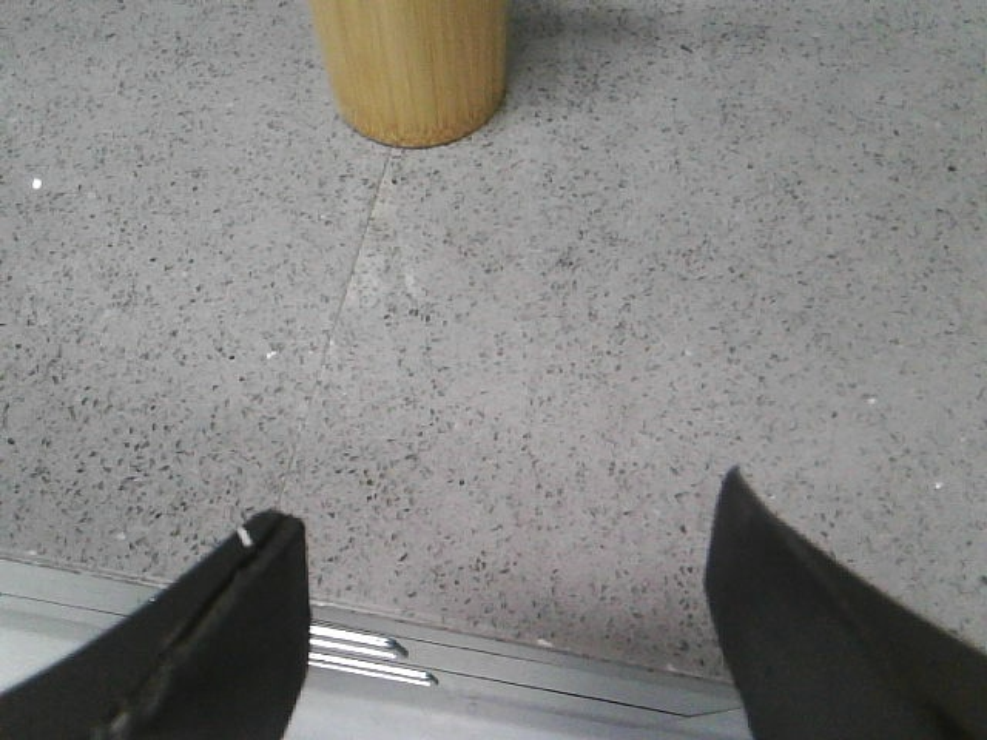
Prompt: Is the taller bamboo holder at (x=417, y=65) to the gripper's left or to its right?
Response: left

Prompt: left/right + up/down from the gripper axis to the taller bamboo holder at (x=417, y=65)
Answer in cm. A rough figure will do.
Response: 3 cm to the left, then 7 cm up

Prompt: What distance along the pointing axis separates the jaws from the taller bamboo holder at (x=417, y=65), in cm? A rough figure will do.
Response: 22 cm

